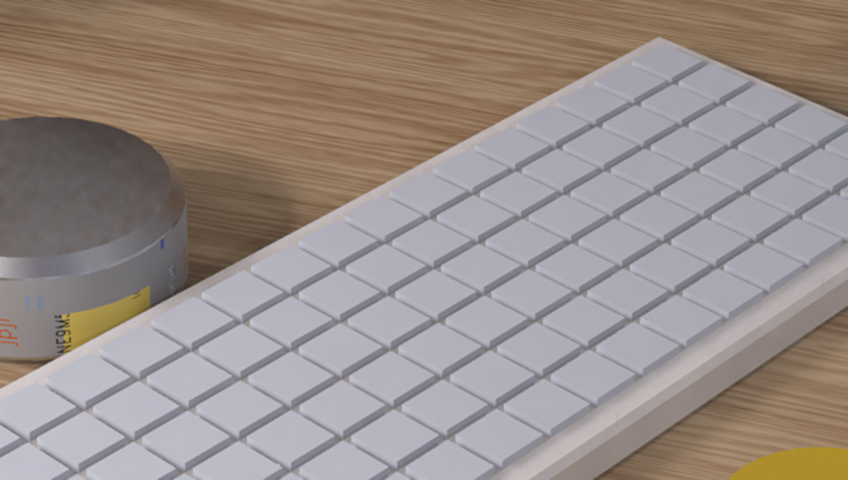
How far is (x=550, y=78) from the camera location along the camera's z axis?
0.900 metres

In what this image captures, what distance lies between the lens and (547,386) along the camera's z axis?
0.722 metres

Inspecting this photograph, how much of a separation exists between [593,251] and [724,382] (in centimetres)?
6.0

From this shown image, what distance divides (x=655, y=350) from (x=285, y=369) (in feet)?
0.329

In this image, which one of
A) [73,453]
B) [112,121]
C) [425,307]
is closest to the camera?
[73,453]

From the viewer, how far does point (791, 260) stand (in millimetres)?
778

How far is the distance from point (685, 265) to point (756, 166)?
6.2 cm

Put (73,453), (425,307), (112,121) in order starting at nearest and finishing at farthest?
1. (73,453)
2. (425,307)
3. (112,121)

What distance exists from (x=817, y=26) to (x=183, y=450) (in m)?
0.336

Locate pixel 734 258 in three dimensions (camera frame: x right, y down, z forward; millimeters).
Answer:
(89, 5, 778)

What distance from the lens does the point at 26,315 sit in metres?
0.742

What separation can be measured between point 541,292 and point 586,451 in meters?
0.068

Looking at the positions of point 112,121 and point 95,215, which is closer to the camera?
point 95,215

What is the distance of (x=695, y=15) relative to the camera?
941 millimetres

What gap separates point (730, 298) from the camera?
76.0 centimetres

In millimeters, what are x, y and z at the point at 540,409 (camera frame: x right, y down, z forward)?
(31, 44, 714)

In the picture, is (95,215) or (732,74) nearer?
(95,215)

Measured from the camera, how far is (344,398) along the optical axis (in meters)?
0.716

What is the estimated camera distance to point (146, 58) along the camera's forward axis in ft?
2.972

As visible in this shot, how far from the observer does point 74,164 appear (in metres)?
0.779

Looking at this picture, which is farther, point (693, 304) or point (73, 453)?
point (693, 304)

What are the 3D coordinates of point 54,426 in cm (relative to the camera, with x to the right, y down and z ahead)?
(-9.6, 4.8, 70.7)
